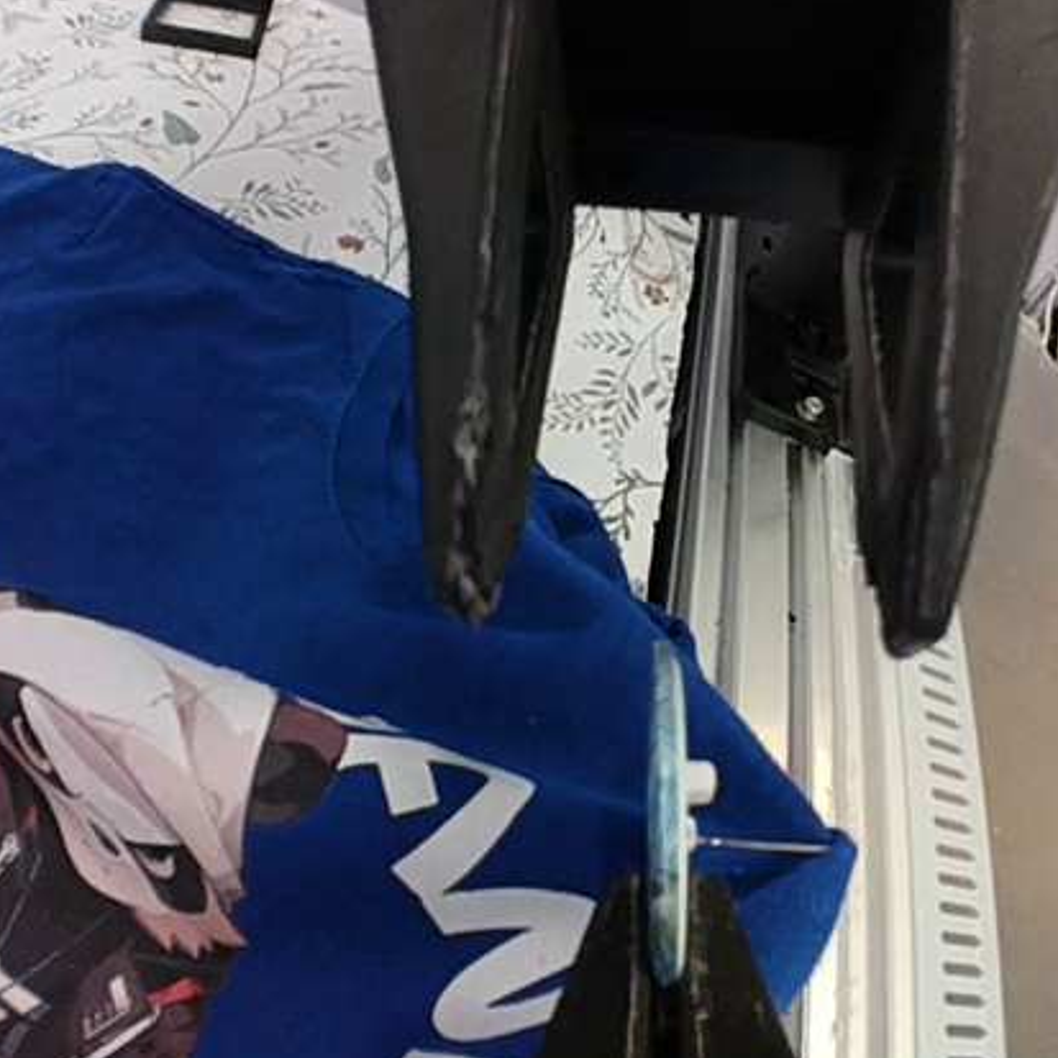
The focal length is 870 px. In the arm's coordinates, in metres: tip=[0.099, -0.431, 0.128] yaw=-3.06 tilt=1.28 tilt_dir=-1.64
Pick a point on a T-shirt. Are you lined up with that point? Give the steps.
T-shirt: pixel (124, 856)
Spot straight below the gripper: (425, 1028)
Offset right in the picture ≈ -0.070 m
Offset up in the picture ≈ 0.012 m
Picture right, in the arm's axes = (cos(yaw), sin(yaw)) = (cos(-3.06), sin(-3.06)) = (-0.997, -0.082)
Picture up, in the arm's axes = (-sin(yaw), cos(yaw)) = (0.082, -0.997)
Move = offset right * picture right + offset up * picture up = -0.070 * (-0.997, -0.082) + 0.012 * (0.082, -0.997) = (0.071, -0.006) m
Goal = tip + move = (0.099, -0.431) + (0.071, -0.006) = (0.170, -0.437) m
Length of the move = sqrt(0.071^2 + (-0.006)^2) = 0.071 m
Lined up (within 0.02 m)? 0.071 >= 0.02, so no
